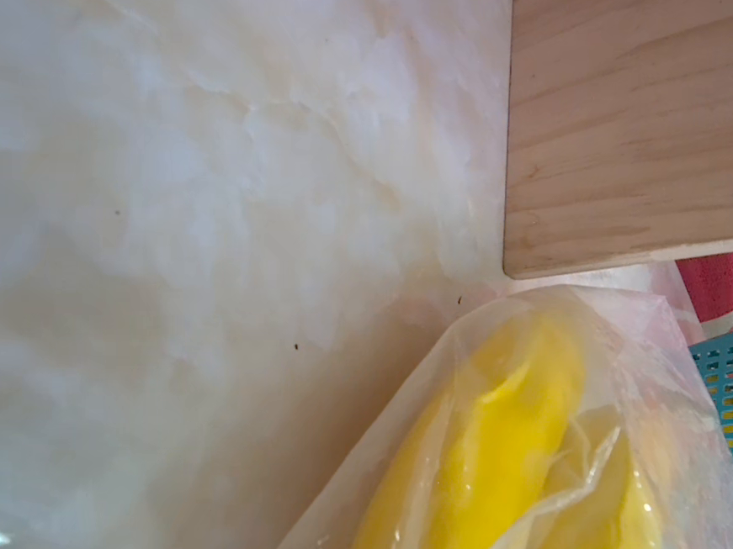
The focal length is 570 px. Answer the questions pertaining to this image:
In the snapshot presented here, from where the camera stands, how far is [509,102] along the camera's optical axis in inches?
10.79

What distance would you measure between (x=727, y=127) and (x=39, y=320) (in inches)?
8.73

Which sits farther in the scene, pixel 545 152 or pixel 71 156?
pixel 545 152

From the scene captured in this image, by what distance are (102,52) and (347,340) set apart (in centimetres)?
9.2

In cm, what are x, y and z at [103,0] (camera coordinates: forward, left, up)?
(12.8, 5.6, 5.4)

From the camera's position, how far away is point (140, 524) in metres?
0.12

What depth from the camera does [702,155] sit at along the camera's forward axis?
21.1cm

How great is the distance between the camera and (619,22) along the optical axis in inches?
9.75

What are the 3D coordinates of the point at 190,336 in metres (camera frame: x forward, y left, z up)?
(0.131, 0.041, -0.014)

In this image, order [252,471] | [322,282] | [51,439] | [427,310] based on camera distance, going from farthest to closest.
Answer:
[427,310] → [322,282] → [252,471] → [51,439]

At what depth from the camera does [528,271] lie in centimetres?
24.7

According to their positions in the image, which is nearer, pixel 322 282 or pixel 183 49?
pixel 183 49

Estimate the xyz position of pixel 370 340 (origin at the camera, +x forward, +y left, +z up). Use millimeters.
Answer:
(179, -1, -20)

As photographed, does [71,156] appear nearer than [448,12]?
Yes

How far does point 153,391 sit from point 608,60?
0.718 ft

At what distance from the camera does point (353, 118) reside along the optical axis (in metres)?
0.19

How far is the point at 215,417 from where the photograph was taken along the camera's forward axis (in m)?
0.13

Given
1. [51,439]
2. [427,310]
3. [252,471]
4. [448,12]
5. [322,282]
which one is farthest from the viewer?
[448,12]

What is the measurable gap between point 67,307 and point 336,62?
11.0 cm

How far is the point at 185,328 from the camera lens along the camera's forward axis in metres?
0.13

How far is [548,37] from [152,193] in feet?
0.68

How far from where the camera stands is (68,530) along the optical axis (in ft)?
0.34

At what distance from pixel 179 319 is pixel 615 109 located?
0.633 feet
